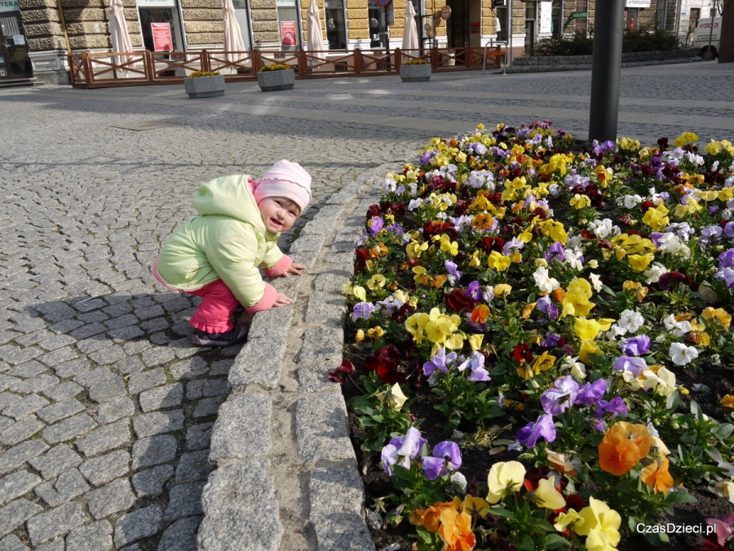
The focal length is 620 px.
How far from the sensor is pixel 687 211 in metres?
3.62

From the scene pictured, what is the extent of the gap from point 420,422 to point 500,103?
403 inches

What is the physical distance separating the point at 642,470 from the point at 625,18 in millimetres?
38759

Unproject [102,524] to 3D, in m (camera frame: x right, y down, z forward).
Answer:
(-0.84, 0.79, 1.97)

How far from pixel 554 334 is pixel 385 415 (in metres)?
0.80

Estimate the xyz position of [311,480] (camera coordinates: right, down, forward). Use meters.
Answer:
(-0.17, 0.62, 1.88)

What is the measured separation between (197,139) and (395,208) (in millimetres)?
5873

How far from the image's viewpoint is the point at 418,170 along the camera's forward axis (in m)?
5.39

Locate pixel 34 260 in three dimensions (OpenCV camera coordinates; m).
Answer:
(-2.35, -0.10, 4.36)

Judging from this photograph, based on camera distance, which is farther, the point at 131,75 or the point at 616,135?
the point at 131,75

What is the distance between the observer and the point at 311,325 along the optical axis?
292cm

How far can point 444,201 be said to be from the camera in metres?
4.11

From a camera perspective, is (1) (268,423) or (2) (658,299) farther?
(2) (658,299)

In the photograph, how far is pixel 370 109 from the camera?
11758 mm

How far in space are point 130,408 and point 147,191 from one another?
3.98 meters

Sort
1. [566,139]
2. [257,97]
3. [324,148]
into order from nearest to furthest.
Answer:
[566,139], [324,148], [257,97]

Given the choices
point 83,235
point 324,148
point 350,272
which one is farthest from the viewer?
point 324,148

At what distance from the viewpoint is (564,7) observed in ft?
109

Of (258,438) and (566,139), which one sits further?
(566,139)

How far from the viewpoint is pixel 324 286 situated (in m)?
3.33

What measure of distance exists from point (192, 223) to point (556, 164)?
2898 millimetres

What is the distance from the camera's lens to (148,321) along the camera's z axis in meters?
3.38

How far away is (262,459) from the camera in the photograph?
1.99m
